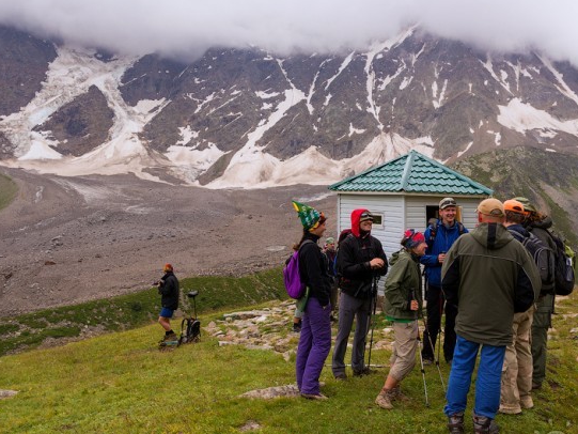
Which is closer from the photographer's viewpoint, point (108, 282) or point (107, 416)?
point (107, 416)

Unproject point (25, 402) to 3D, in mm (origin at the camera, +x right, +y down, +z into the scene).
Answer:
(-6591, 4624, 11616)

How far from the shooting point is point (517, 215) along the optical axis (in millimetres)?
7408

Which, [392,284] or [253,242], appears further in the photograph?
[253,242]

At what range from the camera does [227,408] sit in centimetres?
797

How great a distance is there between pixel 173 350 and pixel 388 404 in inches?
415

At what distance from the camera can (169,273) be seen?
16668mm

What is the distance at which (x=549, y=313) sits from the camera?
26.1 ft

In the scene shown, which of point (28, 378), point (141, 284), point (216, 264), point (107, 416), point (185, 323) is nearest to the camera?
point (107, 416)

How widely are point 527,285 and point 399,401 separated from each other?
3158 mm

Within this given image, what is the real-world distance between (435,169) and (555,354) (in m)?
9.70

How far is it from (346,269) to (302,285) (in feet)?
2.90

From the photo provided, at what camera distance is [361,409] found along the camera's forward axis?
7.67 meters

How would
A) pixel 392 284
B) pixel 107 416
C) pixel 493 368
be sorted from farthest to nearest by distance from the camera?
1. pixel 107 416
2. pixel 392 284
3. pixel 493 368

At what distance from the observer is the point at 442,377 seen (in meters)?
8.90

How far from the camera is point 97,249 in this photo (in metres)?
53.1

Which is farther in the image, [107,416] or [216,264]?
[216,264]

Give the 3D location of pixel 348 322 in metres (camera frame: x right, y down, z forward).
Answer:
(1.22, 2.11, 8.95)

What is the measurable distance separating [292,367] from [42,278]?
36248 millimetres

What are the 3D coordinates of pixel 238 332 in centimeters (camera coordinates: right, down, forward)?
(-204, 476, 1858)

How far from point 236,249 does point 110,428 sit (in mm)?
48365

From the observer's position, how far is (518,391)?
7.39m

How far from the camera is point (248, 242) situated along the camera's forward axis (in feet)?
204
